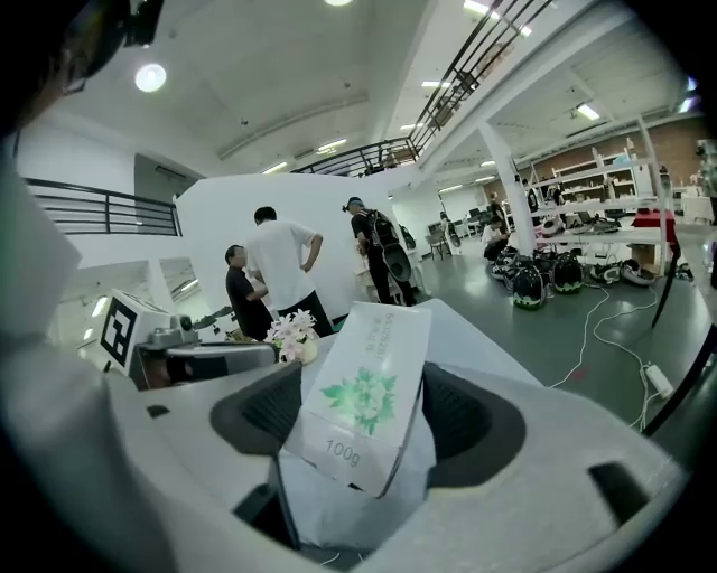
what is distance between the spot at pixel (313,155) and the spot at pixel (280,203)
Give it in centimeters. My estimate is 555.6 cm.
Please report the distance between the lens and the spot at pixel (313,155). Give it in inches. Approximately 243.8 in.
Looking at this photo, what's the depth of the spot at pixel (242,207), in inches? Approximately 97.8 in.
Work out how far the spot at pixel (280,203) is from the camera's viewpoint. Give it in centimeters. 256.0 cm from the camera.
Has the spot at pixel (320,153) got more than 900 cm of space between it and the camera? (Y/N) N.
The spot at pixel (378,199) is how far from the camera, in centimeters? The depth is 276.6 cm.
